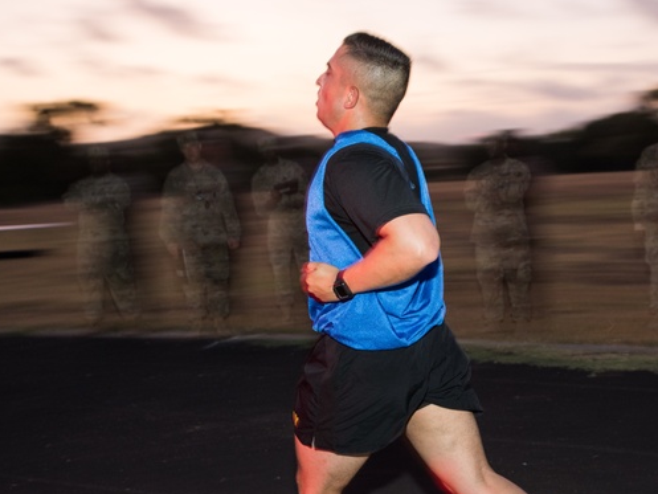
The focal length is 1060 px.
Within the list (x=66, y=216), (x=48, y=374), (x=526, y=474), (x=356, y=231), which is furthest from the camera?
(x=66, y=216)

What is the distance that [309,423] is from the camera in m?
2.92

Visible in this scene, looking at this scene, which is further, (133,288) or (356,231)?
(133,288)

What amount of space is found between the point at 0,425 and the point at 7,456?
0.91 meters

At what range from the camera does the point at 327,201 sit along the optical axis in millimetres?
2802

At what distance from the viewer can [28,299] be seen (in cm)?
1752

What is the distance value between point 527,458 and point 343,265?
295 cm

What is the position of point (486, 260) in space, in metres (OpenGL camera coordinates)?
(1.54, -0.13, -10.30)

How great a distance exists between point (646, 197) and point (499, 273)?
1693 mm

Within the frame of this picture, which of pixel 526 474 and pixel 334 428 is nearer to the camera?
pixel 334 428

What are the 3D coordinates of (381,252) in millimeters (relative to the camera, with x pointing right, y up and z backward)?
(131, -13, -2619)

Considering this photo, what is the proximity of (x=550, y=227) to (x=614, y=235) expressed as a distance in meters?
3.39

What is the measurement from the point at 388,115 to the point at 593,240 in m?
19.6

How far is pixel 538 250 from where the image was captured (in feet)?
36.7

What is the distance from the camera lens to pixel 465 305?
13003 mm

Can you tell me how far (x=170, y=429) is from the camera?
664cm

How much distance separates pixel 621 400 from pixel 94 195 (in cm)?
641

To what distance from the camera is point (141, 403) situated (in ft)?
24.6

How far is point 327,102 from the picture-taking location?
294cm

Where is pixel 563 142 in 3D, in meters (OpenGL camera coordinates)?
(14.51, 6.51, -64.92)

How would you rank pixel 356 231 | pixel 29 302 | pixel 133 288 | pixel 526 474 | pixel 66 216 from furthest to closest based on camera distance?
pixel 66 216
pixel 29 302
pixel 133 288
pixel 526 474
pixel 356 231

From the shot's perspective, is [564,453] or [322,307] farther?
[564,453]

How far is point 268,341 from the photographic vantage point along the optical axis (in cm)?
1001
